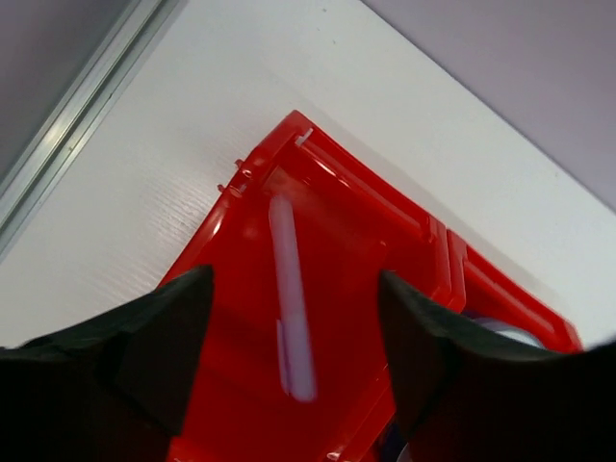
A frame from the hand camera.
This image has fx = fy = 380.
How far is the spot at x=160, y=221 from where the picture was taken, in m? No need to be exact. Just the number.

0.24

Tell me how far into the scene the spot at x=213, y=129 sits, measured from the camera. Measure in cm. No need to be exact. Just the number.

24

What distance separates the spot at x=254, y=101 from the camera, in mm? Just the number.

248

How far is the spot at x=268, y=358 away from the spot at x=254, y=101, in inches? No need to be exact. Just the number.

7

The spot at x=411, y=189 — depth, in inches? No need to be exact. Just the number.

11

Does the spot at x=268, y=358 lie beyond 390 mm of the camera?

no

